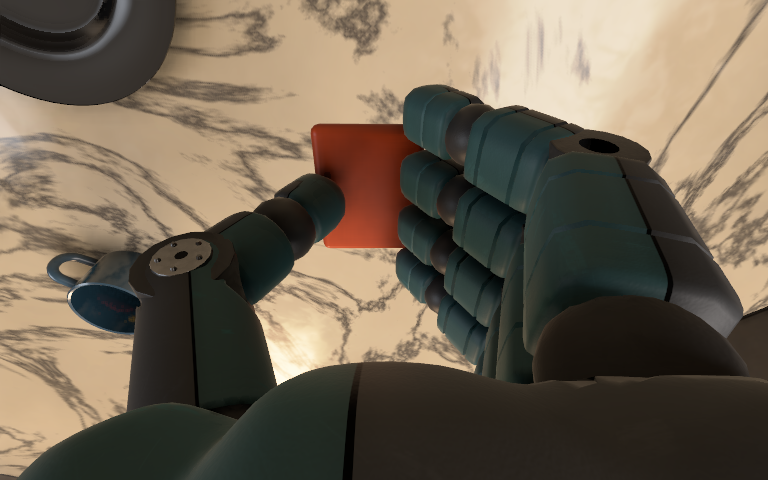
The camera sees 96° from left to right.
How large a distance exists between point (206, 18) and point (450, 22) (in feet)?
0.677

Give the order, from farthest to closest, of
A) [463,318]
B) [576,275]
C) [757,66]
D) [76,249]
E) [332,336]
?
1. [332,336]
2. [76,249]
3. [757,66]
4. [463,318]
5. [576,275]

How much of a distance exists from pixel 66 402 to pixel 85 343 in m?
0.246

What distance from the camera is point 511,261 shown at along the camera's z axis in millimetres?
109

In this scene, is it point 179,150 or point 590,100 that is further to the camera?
point 179,150

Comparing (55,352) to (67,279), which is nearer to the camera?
(67,279)

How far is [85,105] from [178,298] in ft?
1.103

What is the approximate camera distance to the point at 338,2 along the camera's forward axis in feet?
0.939

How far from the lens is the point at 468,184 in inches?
5.36

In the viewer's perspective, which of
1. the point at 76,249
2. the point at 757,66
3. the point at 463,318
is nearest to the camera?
the point at 463,318

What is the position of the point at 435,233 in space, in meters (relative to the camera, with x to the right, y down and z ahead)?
(0.024, -0.003, 0.159)

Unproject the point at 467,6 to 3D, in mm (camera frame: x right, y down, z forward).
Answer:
(70, -195, 290)

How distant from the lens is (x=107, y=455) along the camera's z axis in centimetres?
4.3

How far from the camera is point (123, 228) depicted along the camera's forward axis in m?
0.428

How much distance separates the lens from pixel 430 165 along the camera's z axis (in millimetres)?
147

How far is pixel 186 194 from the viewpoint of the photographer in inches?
15.70

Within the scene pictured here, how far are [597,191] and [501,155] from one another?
3.9cm

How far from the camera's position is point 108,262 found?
1.400ft

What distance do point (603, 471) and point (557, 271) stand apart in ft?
0.107

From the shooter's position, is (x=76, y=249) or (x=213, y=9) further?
(x=76, y=249)

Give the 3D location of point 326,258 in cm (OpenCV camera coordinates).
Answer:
(-7.7, 2.5, 46.6)

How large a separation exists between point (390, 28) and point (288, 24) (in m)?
0.087

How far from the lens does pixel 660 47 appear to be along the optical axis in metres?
0.312
